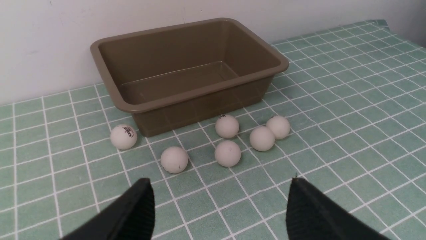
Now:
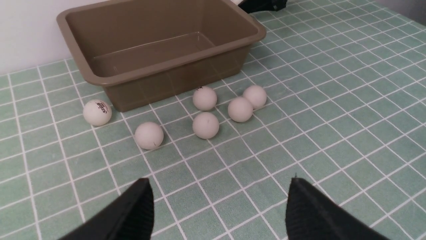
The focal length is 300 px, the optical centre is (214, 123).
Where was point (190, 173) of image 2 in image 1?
[211, 201]
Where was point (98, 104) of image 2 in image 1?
[125, 128]
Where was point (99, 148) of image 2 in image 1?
[123, 172]
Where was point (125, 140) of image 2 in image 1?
[149, 165]
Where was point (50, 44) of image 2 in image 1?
[82, 71]
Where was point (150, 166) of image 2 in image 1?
[172, 192]
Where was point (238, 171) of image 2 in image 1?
[259, 202]
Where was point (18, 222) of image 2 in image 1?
out of view
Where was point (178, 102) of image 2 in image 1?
[201, 129]
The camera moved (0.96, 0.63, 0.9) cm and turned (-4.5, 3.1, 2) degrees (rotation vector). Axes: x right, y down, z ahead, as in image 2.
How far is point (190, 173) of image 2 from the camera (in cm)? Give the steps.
Same point in image 1: (211, 201)
Lens distortion: small
Corrected for the turn = (211, 201) rotated by (4.5, -3.1, -2) degrees = (197, 177)
Disparity in x = 197 - 190 = 7 px, too small to triangulate
Depth ≈ 41.3 cm
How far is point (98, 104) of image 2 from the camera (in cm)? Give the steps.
Same point in image 1: (125, 128)
Lens distortion: small
Corrected for the turn = (125, 128) rotated by (4.5, -3.1, -2) degrees = (107, 108)
Disparity in x = 107 - 98 = 9 px, too small to triangulate
Depth ≈ 44.2 cm
